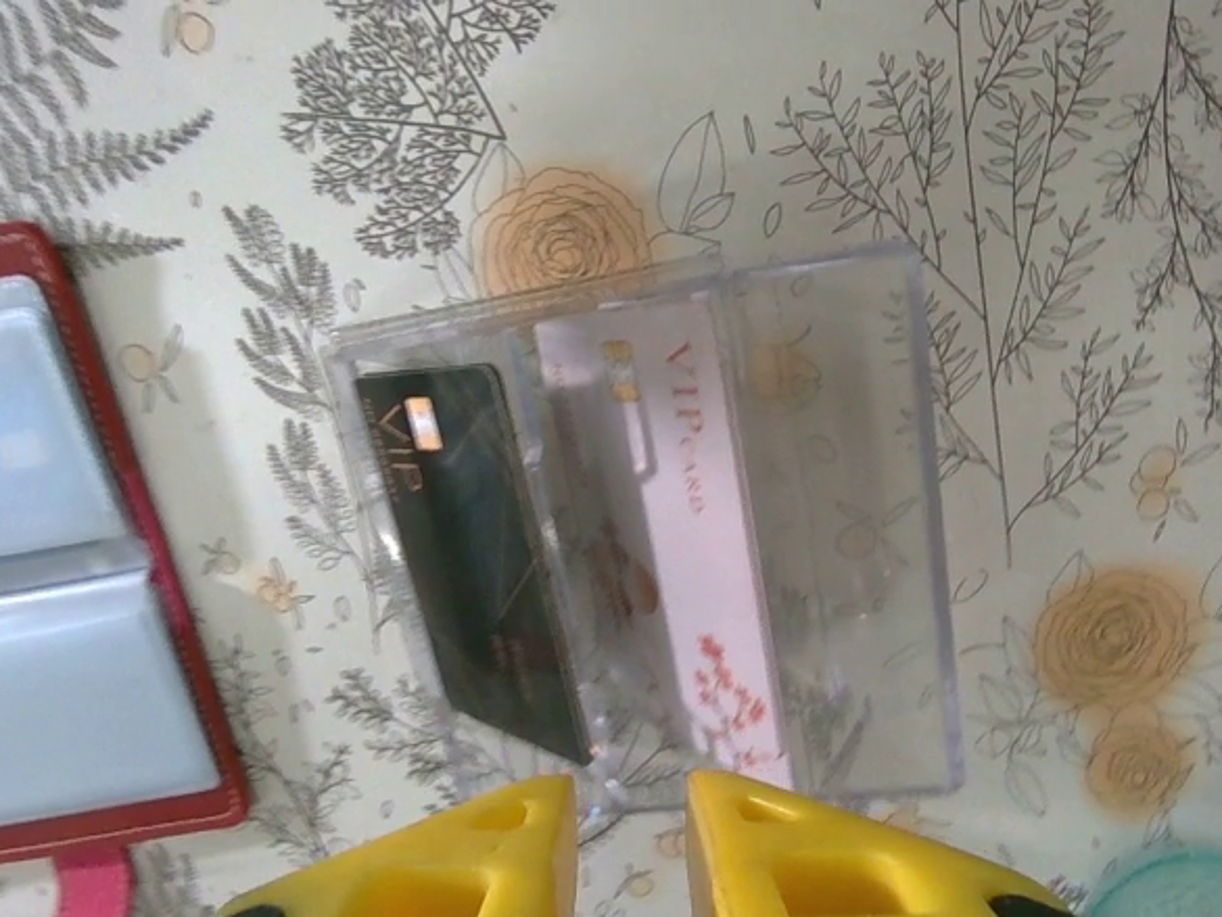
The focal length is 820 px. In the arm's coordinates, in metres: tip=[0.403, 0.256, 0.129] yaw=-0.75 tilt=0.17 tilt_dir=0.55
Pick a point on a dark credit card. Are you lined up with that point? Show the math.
Dark credit card: pixel (481, 565)
Going straight down, the gripper lands at: (609, 570)
Gap right in the image: about -0.027 m
Gap up in the image: about 0.001 m
Image right, in the arm's axes = (cos(yaw), sin(yaw)) = (cos(-0.75), sin(-0.75)) = (0.732, -0.682)
Image up, in the arm's axes = (-sin(yaw), cos(yaw)) = (0.682, 0.732)
Move = gap right * image right + gap up * image up = -0.027 * (0.732, -0.682) + 0.001 * (0.682, 0.732) = (-0.019, 0.019) m
Goal = tip + move = (0.403, 0.256) + (-0.019, 0.019) = (0.384, 0.275) m
Length of the move = sqrt((-0.019)^2 + 0.019^2) = 0.027 m
Lined up (within 0.02 m)? 0.027 >= 0.02, so no
